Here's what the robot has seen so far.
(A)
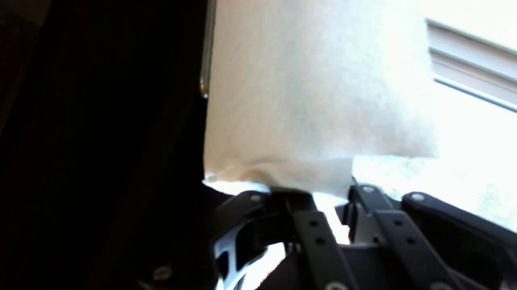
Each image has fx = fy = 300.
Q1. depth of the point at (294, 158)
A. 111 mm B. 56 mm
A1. A. 111 mm

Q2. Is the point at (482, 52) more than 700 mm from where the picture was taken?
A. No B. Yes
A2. A. No

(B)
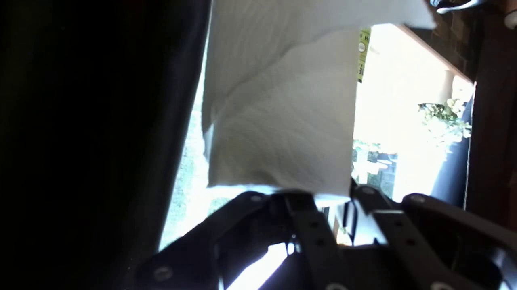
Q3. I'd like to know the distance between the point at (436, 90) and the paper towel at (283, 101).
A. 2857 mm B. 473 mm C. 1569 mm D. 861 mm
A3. D. 861 mm

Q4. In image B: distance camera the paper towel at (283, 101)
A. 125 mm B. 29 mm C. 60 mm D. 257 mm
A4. A. 125 mm

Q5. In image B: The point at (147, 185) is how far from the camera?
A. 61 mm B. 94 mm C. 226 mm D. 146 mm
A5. C. 226 mm

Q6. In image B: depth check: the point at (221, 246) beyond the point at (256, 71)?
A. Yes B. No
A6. B. No

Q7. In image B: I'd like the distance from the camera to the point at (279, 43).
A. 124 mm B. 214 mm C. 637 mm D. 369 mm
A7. A. 124 mm

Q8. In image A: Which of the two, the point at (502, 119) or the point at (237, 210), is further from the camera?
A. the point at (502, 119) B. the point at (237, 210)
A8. A. the point at (502, 119)

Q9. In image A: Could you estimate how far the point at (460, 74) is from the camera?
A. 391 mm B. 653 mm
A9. A. 391 mm

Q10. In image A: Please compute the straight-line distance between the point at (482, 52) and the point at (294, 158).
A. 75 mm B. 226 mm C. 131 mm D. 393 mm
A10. D. 393 mm

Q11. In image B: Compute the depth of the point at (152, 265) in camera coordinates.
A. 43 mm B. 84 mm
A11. B. 84 mm

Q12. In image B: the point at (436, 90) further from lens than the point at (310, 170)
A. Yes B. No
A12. A. Yes

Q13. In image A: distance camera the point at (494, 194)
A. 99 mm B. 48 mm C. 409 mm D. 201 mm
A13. C. 409 mm

